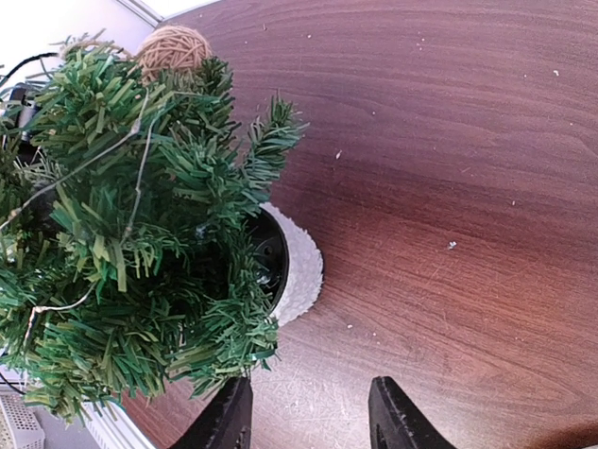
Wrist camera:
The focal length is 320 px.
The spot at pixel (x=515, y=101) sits 21.6cm from the camera.
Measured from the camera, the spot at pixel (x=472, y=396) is 18.8cm away.
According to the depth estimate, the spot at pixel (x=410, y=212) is 24.5cm from the camera.
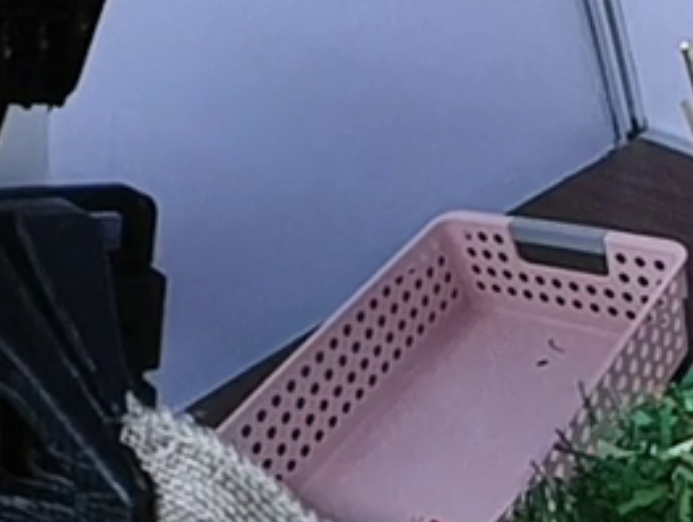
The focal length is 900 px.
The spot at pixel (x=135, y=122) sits 70.4cm from the camera.
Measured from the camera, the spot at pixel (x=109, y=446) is 14.2cm away.
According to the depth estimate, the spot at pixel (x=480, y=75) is 82.5cm from the camera.
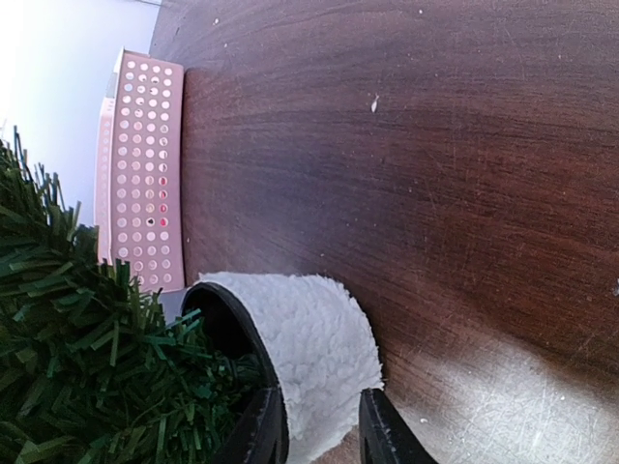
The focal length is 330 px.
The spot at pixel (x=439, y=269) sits 12.7cm from the camera.
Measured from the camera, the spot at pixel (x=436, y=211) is 12.8cm away.
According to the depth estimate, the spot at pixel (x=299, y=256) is 19.3cm from the camera.
